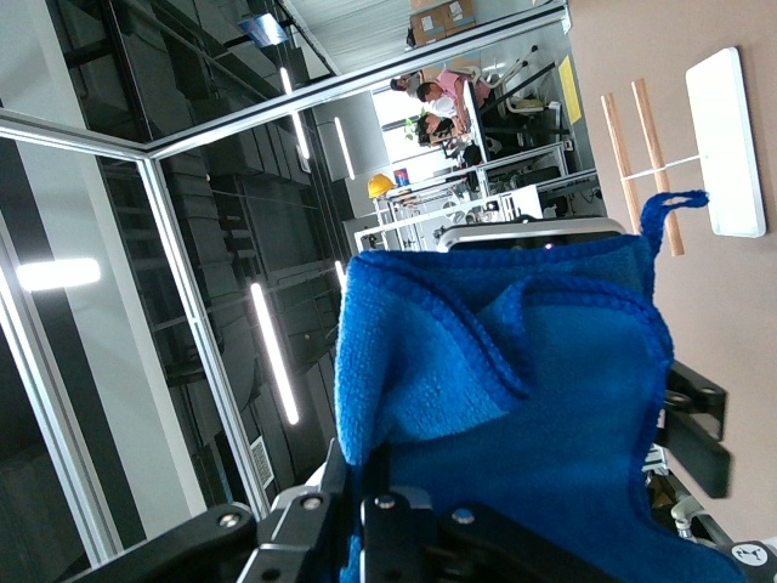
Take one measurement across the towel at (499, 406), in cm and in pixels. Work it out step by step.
Physical span ≈ 10.9 cm
Edge pixels: (338, 422), (663, 391)
Span in the image = sqrt((663 - 338)^2 + (422 - 391)^2) = 326 px
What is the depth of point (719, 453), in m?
0.187
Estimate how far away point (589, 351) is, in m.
0.154
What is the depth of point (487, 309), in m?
0.151
